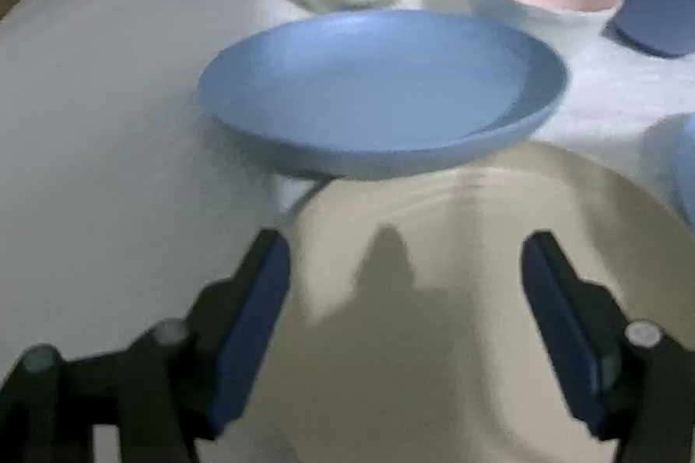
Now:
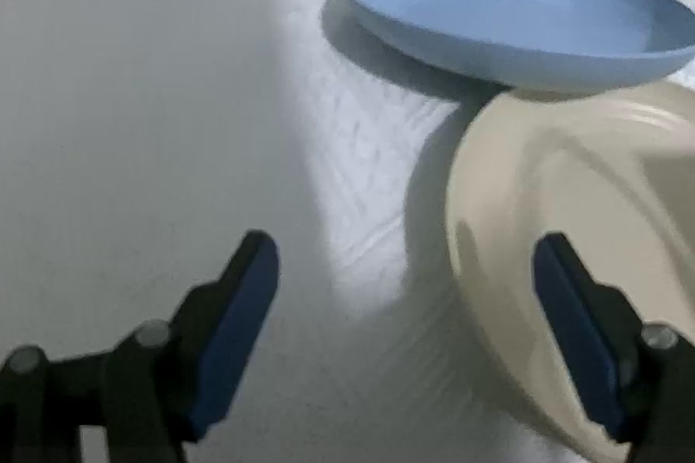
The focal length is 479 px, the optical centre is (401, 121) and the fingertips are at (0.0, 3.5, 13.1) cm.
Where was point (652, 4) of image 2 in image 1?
[530, 53]
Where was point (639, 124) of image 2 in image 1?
[499, 189]
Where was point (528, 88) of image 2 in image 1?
[359, 175]
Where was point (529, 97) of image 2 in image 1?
[367, 179]
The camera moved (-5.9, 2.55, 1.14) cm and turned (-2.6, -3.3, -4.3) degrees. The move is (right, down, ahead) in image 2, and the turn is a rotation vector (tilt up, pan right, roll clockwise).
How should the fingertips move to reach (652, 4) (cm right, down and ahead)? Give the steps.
In image 1: (530, 53)
Lens distortion: too large to triangulate
Depth ≈ 26.1 cm
Right of the camera ≈ 15.6 cm
Down from the camera ≈ -7.3 cm
Offset = (right, down, depth) - fingertips = (15.6, -7.3, 26.1) - (0.0, 3.5, 13.1) = (15.6, -10.8, 13.0) cm
Is that point where the fingertips would close? no
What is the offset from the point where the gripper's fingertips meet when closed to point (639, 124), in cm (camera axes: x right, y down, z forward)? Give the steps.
In image 1: (499, 189)
Lens distortion: too large to triangulate
Depth ≈ 21.8 cm
Right of the camera ≈ 11.9 cm
Down from the camera ≈ 0.2 cm
Offset = (right, down, depth) - fingertips = (11.9, 0.2, 21.8) - (0.0, 3.5, 13.1) = (11.9, -3.3, 8.7) cm
Is that point where the fingertips would close? no
